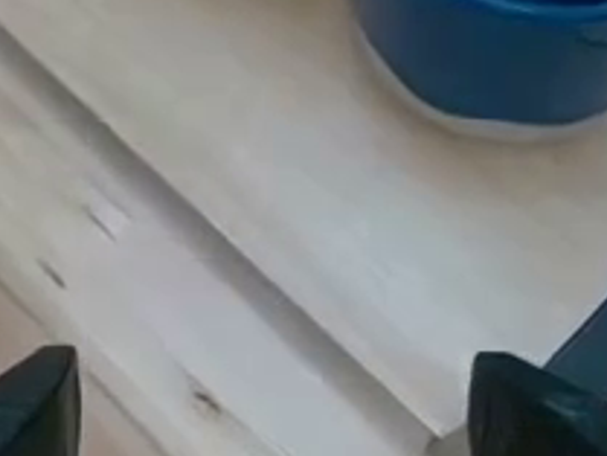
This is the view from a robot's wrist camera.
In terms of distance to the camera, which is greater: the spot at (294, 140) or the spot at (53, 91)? spot at (53, 91)
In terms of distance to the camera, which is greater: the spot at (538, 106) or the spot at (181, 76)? spot at (181, 76)
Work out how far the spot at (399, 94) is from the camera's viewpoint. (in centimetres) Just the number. 32.8
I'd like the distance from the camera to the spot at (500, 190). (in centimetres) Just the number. 32.3
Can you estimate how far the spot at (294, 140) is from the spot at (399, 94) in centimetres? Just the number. 3.9
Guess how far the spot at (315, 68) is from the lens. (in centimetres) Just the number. 33.8
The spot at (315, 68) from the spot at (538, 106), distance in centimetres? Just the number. 8.5
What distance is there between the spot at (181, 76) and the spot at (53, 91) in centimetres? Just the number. 7.6
